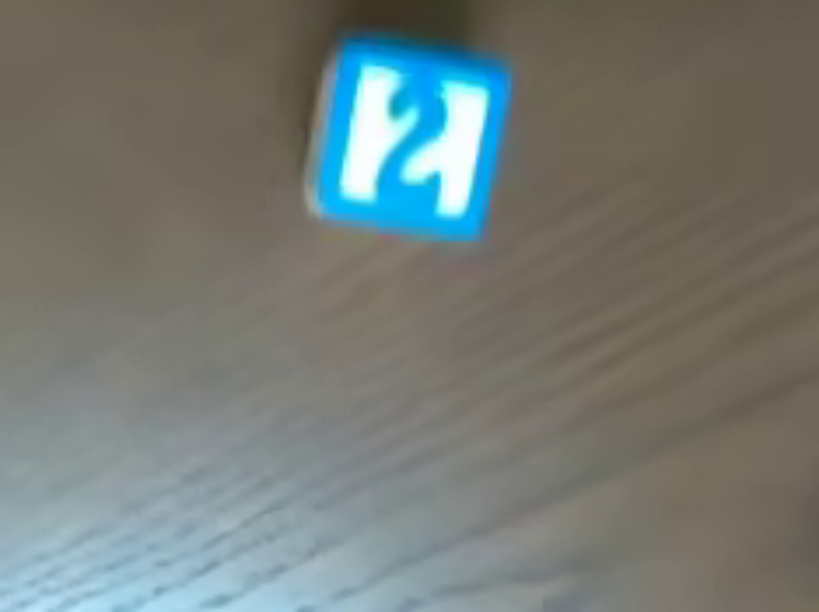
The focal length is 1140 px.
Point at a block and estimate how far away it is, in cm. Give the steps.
Pixel: (411, 127)
Endpoints: (391, 232), (424, 46)
Apparent size = sqrt((424 - 391)^2 + (232 - 46)^2) = 189 px
Real size: about 3.1 cm
Depth = focal length * real size / apparent size = 1140 * 3.1 / 189 = 18.7 cm
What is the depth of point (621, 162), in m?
0.225
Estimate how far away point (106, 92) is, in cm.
21.5
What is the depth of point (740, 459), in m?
0.237
